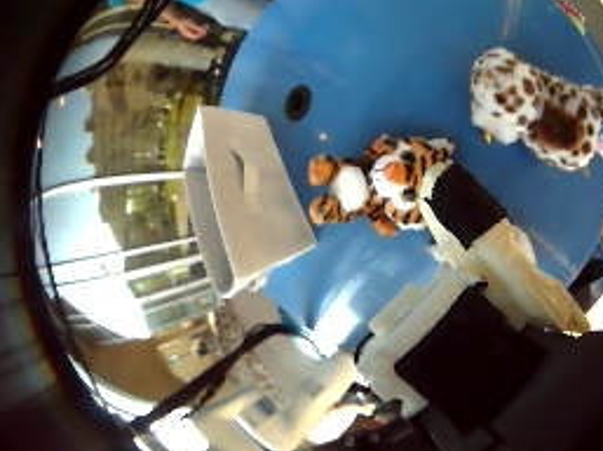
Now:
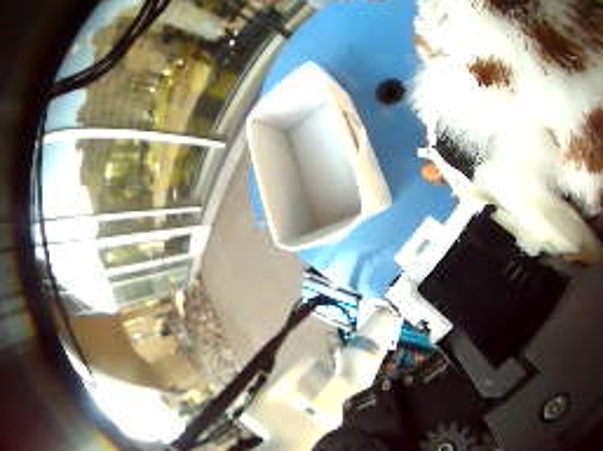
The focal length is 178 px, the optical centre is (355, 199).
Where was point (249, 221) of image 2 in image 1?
hidden
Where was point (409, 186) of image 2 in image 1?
hidden
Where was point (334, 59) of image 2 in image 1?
[255, 81]
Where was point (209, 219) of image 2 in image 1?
hidden
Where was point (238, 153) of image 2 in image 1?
hidden
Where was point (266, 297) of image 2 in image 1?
hidden
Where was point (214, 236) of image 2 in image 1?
hidden
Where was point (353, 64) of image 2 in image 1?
[267, 81]
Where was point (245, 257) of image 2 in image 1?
hidden
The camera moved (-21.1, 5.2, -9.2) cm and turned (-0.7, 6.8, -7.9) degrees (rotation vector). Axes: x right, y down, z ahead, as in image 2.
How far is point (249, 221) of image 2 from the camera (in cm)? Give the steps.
Match in image 1: hidden, so can't triangulate
Depth by eye ≈ 186.3 cm
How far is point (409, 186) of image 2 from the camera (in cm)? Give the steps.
Match in image 1: hidden, so can't triangulate
Depth by eye ≈ 39.2 cm
